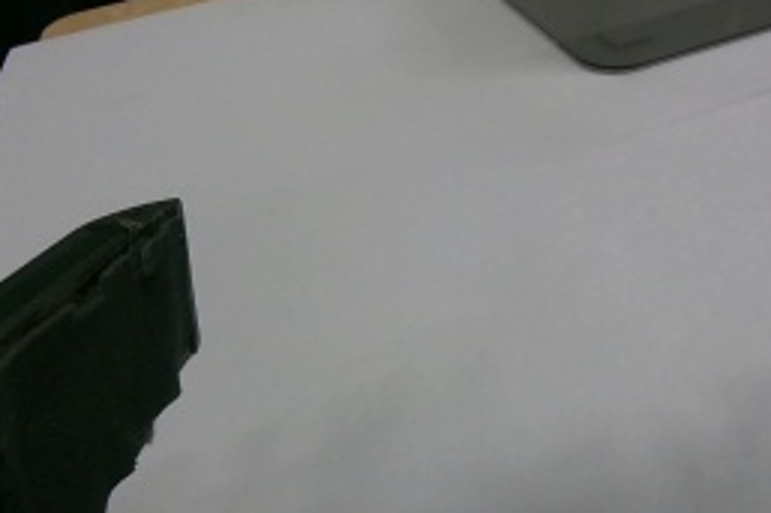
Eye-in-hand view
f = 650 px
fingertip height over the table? 73 mm
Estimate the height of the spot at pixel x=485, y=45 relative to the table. 0 mm
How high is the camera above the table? 153 mm
